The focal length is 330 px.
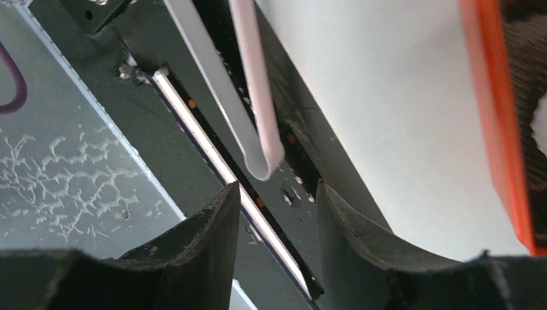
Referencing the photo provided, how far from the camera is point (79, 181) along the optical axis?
1.052 ft

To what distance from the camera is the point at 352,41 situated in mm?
183

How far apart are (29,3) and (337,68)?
0.23m

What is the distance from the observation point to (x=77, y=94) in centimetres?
26.8

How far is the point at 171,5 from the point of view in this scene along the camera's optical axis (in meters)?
0.19

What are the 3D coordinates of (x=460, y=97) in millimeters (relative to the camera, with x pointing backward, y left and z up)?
(-177, -105, 32)

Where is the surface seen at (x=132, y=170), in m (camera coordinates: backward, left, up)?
(-0.287, 0.124, -0.013)

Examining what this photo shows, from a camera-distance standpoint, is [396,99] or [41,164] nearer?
[396,99]

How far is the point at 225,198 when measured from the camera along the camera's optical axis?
119mm

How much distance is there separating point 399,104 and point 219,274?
0.15 m

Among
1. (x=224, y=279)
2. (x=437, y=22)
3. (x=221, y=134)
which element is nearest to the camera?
(x=224, y=279)

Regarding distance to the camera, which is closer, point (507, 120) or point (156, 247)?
point (156, 247)

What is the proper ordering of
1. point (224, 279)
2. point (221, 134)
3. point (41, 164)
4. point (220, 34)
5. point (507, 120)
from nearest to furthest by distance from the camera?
1. point (224, 279)
2. point (507, 120)
3. point (220, 34)
4. point (221, 134)
5. point (41, 164)

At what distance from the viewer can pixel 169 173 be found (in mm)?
273

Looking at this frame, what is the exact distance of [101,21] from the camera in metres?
0.22

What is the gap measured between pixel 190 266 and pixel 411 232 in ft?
0.66

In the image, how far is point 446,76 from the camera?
6.90 inches

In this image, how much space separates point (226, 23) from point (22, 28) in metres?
0.17

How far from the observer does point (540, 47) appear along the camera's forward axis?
147 mm

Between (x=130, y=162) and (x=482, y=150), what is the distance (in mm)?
266

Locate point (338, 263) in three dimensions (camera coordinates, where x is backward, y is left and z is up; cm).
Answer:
(-8.9, -1.8, -3.0)

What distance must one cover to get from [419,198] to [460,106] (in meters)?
0.07

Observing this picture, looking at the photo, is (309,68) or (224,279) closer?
(224,279)
